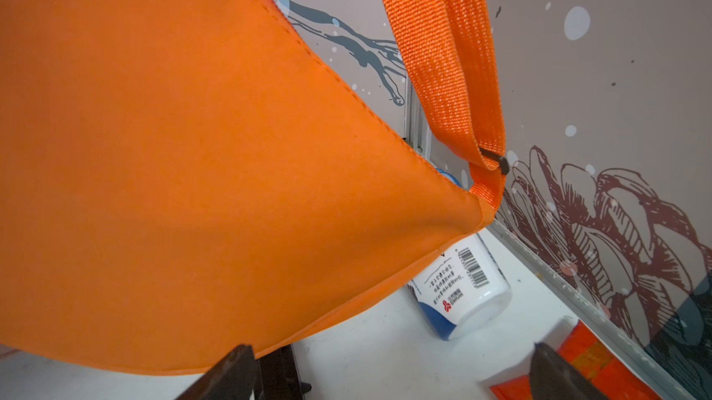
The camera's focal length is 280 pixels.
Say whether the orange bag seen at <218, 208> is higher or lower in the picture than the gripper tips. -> higher
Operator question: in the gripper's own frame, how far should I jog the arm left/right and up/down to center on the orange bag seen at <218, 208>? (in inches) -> 2.6 inches left; 1.5 inches up
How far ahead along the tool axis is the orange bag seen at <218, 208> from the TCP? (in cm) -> 3.0 centimeters
